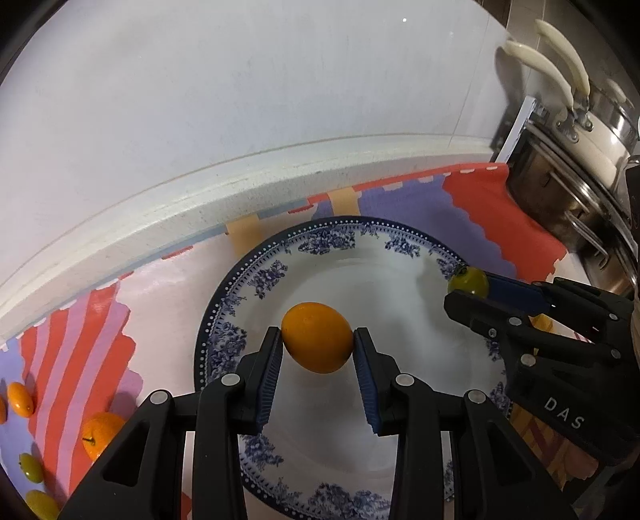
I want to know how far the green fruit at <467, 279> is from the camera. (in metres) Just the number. 0.126
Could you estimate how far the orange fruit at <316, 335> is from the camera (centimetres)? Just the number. 10.3
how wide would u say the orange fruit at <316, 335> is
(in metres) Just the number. 0.035
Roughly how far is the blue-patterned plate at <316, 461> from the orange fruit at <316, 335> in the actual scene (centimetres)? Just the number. 7.5
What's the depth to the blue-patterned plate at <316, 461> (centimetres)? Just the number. 10.3
